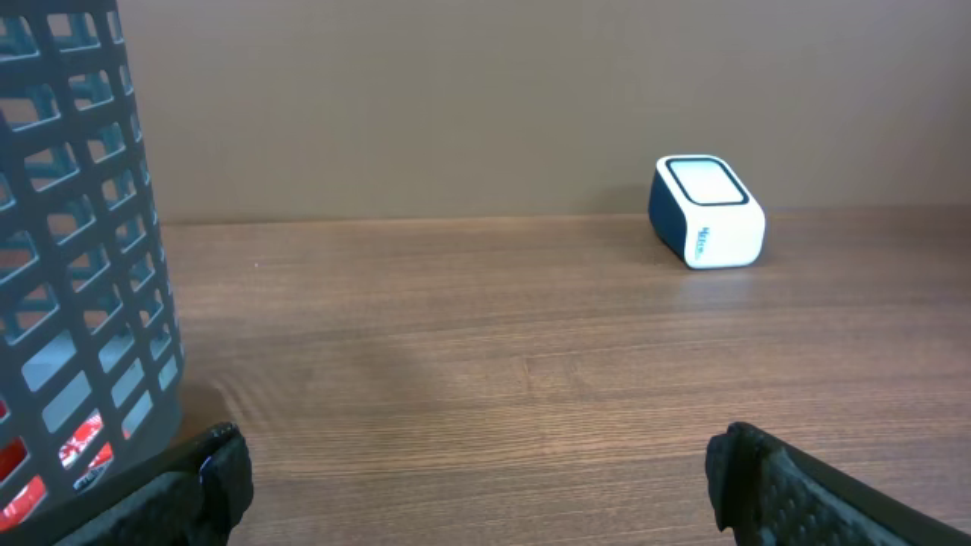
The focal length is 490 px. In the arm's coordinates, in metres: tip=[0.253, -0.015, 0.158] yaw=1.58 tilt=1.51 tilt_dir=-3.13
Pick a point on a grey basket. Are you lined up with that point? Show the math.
Grey basket: at (93, 354)
Where the gripper would land if lowered vertically: below the picture
Offset right in the picture: about -0.177 m
Offset up in the picture: about 0.108 m
Picture right, in the arm's axes = (cos(yaw), sin(yaw)) = (cos(1.58), sin(1.58)) = (-0.009, 1.000)
Picture up, in the arm's axes = (-sin(yaw), cos(yaw)) = (-1.000, -0.009)
Move = offset right * picture right + offset up * picture up = -0.177 * (-0.009, 1.000) + 0.108 * (-1.000, -0.009) = (-0.106, -0.178) m
Goal = tip + move = (0.253, -0.015) + (-0.106, -0.178) = (0.147, -0.193) m
Length of the move = sqrt((-0.106)^2 + (-0.178)^2) = 0.207 m
Lined up (within 0.02 m)? 0.207 >= 0.02, so no
